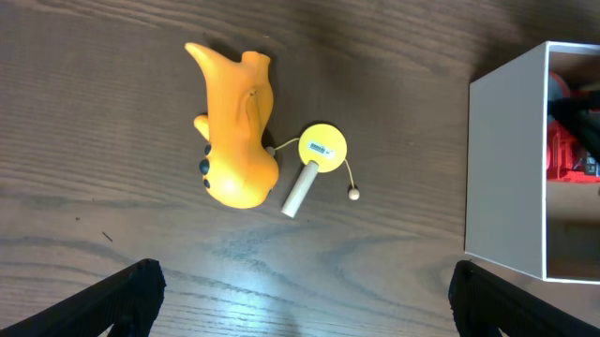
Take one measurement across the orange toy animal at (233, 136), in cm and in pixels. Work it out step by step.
Physical size ≈ 13.0 cm
Opposite edges: (227, 59), (240, 208)
Size in the image = √((240 − 227)² + (208 − 59)²) = 150 px
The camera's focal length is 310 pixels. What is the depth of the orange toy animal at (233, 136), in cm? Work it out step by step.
Depth = focal length × physical size / size in the image = 310 × 13.0 / 150 = 26.9 cm
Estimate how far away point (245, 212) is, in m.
0.314
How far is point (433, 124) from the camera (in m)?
0.332
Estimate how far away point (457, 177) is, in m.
0.330
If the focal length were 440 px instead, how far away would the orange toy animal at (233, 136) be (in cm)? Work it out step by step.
Depth = focal length × physical size / size in the image = 440 × 13.0 / 150 = 38.1 cm
